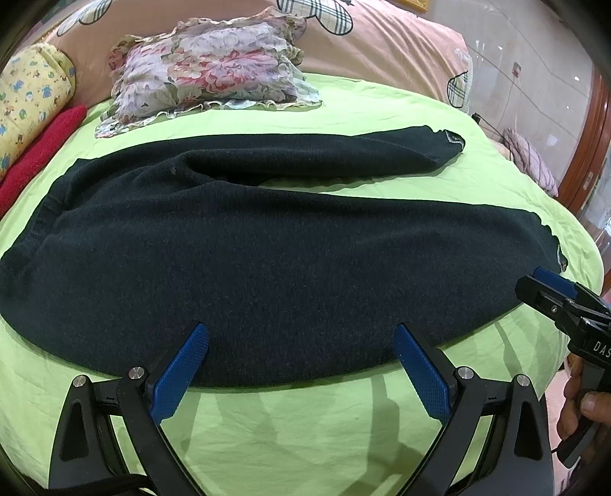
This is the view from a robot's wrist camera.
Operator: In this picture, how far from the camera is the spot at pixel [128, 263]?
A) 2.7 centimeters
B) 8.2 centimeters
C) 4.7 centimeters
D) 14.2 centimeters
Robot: D
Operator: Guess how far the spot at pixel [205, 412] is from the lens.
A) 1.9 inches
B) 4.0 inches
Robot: B
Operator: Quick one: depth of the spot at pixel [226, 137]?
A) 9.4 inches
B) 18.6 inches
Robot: A
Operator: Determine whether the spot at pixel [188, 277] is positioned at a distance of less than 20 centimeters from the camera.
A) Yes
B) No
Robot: A
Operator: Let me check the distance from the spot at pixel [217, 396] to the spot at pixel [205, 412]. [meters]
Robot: 0.012 meters
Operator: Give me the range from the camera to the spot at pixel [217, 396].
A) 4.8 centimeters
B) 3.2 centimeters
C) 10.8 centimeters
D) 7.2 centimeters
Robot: C
